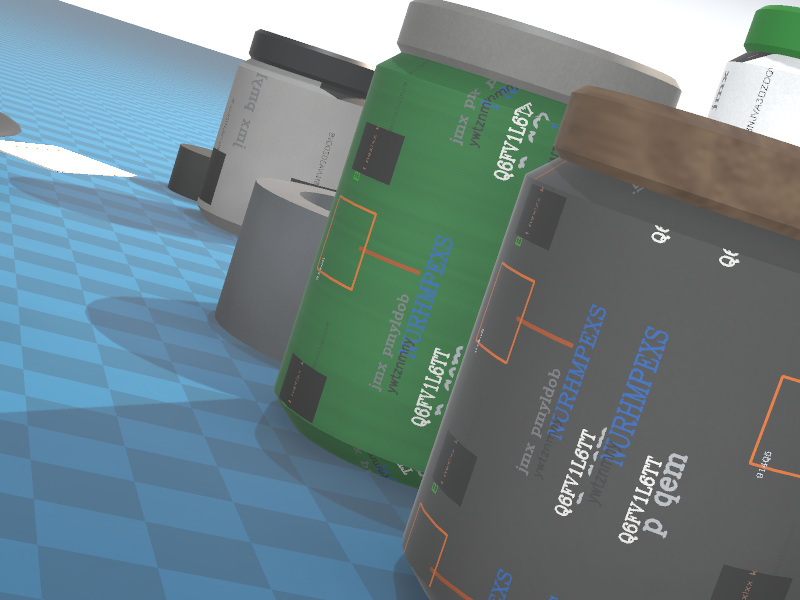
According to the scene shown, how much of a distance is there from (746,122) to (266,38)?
30.6 centimetres

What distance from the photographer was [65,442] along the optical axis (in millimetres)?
295

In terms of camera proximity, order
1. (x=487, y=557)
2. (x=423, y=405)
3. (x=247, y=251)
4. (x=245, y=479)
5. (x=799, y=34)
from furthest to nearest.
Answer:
(x=247, y=251) > (x=799, y=34) > (x=423, y=405) > (x=245, y=479) > (x=487, y=557)

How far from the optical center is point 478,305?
33.3 centimetres

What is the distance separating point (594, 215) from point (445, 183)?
0.301 feet

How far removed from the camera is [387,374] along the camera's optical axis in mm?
339

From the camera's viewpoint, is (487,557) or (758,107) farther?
(758,107)

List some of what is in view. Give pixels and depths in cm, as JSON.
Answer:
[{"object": "jar", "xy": [283, 124], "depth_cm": 65.7}]

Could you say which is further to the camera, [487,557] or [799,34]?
[799,34]

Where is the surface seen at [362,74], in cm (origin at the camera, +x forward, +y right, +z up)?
(66.4, -1.8, 10.8)

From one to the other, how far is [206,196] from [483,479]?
1.465 feet

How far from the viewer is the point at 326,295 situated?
353 millimetres

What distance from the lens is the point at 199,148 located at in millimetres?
776

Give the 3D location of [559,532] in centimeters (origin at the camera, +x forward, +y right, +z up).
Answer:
(24.4, 2.8, -4.1)

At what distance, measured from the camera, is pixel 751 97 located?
0.421 meters

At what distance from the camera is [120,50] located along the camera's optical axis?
2332 millimetres

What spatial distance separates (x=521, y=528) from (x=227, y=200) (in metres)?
0.443

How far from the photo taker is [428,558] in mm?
265
